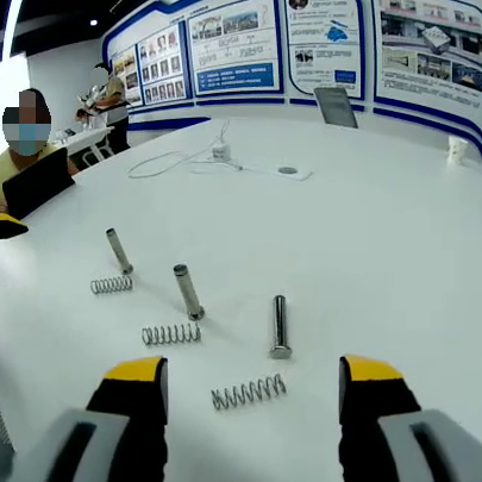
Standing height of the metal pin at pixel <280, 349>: 0.016 meters
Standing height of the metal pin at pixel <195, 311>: 0.057 meters
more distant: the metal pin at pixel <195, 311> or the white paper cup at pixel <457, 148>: The white paper cup
